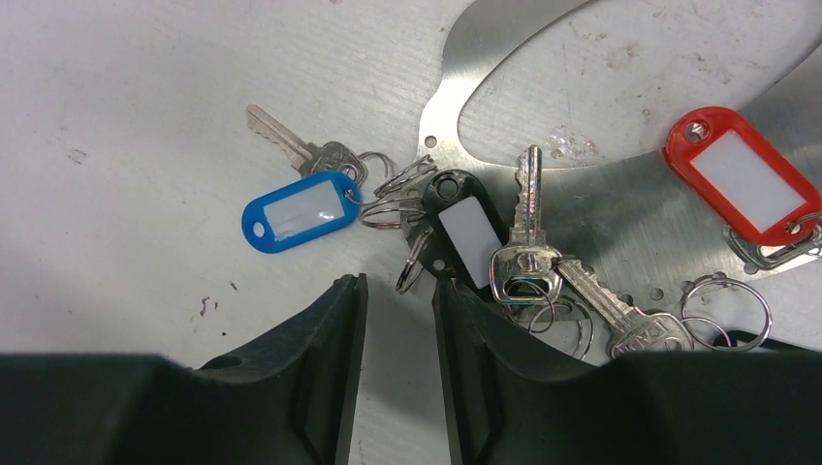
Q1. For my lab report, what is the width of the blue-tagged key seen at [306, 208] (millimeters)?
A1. Around 21 mm across.

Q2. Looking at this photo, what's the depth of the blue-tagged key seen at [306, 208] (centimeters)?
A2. It's about 16 cm away.

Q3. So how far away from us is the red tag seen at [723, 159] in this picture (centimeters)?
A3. Approximately 13 cm.

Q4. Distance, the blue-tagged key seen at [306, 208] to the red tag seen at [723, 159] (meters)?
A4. Straight line: 0.14 m.

